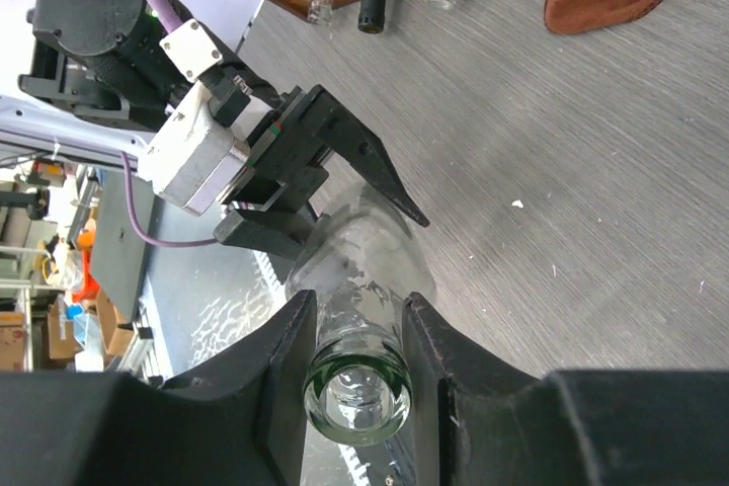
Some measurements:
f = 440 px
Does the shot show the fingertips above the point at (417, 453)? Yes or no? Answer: Yes.
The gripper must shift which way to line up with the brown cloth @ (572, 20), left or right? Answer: Right.
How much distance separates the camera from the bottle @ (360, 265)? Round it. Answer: 0.17 m.
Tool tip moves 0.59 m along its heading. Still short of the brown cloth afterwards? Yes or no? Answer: No.
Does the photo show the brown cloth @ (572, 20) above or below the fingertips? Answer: Above.
